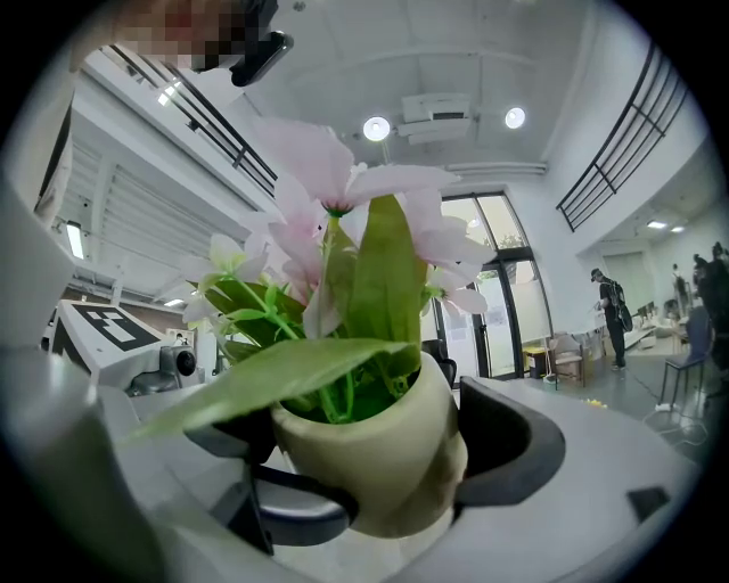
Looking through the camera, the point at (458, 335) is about 3.00 meters away.
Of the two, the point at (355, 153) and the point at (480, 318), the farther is the point at (355, 153).
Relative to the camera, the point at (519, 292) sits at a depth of 2.81 meters.
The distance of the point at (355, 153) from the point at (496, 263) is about 4.09 meters.
